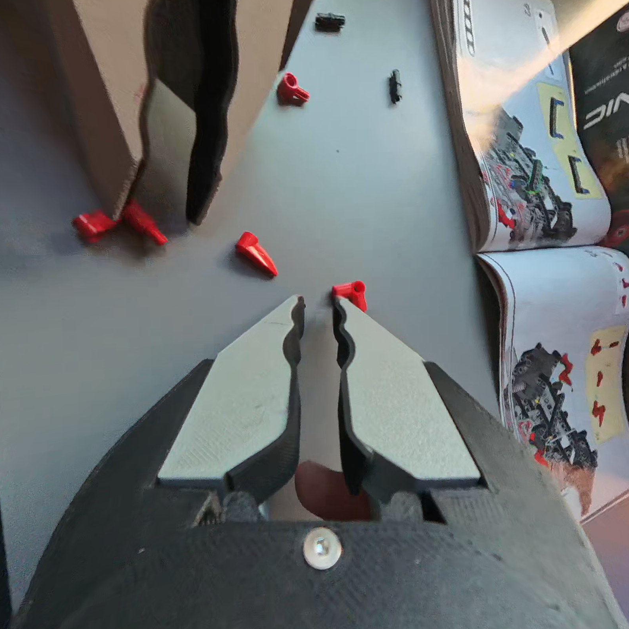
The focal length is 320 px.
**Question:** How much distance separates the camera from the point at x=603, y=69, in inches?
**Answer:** 9.4 inches

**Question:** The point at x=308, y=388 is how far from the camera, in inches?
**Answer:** 6.0 inches

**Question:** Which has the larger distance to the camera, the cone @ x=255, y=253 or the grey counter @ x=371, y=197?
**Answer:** the grey counter

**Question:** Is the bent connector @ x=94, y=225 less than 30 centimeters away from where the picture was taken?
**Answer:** yes

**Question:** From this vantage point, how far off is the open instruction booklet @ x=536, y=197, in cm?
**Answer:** 20.4 centimeters

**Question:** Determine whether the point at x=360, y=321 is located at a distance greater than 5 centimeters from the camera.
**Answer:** yes

